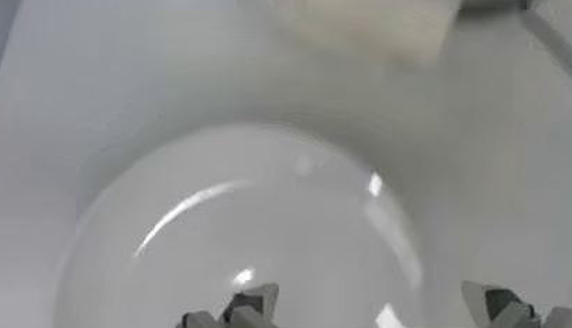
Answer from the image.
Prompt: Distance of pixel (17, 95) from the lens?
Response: Roughly 39.2 cm

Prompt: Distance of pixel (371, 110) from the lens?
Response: Roughly 43.2 cm

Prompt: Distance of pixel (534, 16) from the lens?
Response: Roughly 46.3 cm

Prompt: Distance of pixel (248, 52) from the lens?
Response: Roughly 41.7 cm

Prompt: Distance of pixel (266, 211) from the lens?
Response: Roughly 41.2 cm

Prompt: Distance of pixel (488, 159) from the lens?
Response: Roughly 45.0 cm

